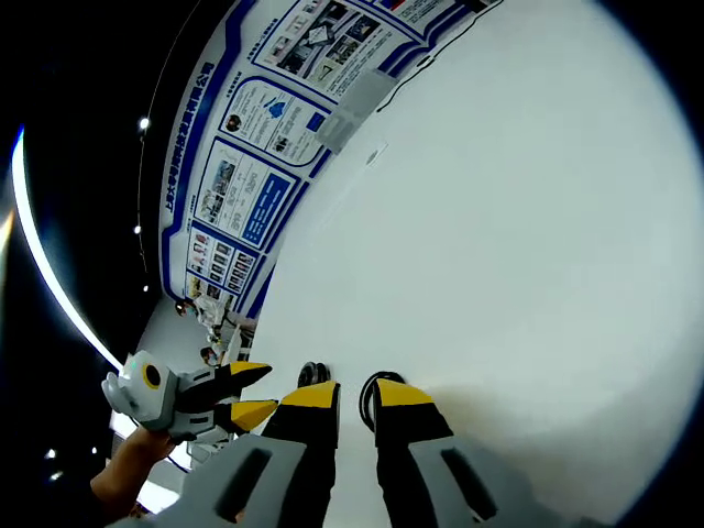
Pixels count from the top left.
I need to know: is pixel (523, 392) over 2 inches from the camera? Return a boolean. true
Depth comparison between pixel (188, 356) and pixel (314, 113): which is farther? pixel (188, 356)
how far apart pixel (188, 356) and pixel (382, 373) 175.1 inches
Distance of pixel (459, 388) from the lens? 4.1 inches
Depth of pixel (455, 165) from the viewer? 7.5 inches
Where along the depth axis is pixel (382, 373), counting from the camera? 6.2 inches
